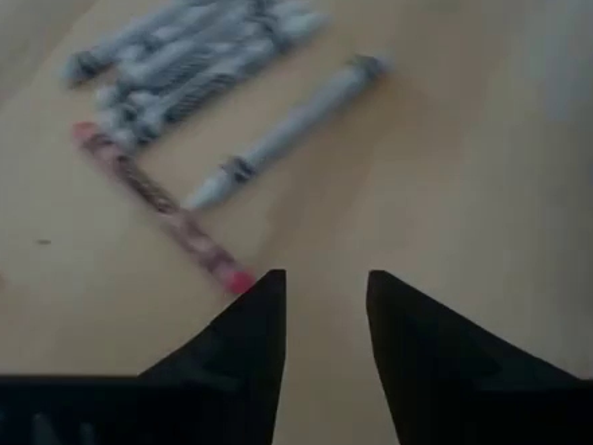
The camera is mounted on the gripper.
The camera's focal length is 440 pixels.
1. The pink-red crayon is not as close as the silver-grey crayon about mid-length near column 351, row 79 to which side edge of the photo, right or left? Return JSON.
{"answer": "right"}
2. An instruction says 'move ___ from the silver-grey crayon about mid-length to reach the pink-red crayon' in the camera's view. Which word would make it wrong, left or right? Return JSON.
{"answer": "right"}
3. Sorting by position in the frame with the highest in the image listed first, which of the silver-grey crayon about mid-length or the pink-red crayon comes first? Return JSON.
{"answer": "the silver-grey crayon about mid-length"}
